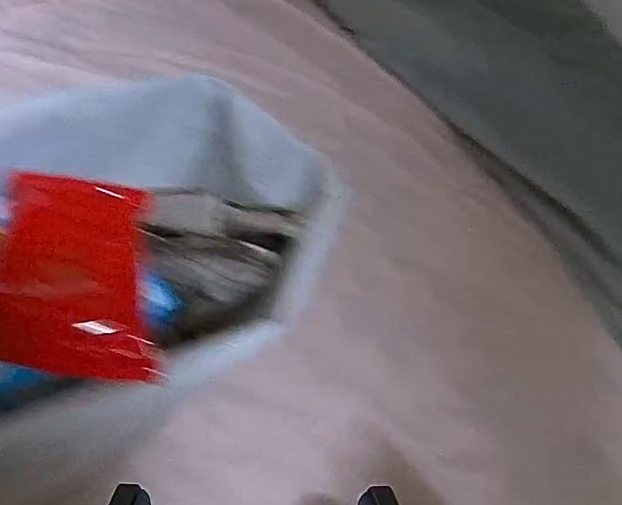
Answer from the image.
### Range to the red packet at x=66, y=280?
Approx. 17.5 cm

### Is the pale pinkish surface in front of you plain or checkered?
Plain

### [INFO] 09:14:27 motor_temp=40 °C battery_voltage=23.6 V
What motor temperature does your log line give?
The log line gives a motor temperature of 40 °C.

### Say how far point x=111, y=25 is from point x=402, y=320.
Approx. 34.9 cm

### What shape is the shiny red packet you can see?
Roughly rectangular

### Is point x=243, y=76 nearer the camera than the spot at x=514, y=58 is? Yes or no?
Yes

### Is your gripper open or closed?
It's open.

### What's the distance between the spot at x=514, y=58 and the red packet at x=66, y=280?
Approx. 57.8 cm

